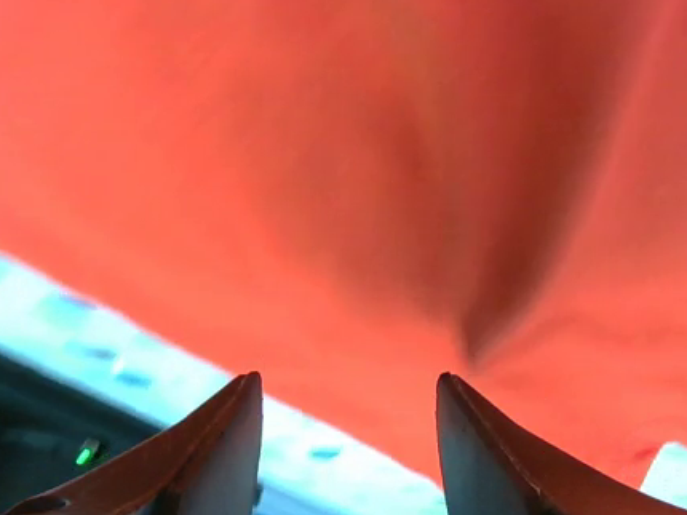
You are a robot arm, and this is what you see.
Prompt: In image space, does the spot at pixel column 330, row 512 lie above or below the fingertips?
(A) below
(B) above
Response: (A)

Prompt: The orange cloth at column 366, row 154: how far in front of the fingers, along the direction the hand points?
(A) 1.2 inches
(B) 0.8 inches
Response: (B)

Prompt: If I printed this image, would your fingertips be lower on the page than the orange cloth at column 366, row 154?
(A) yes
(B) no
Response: (A)

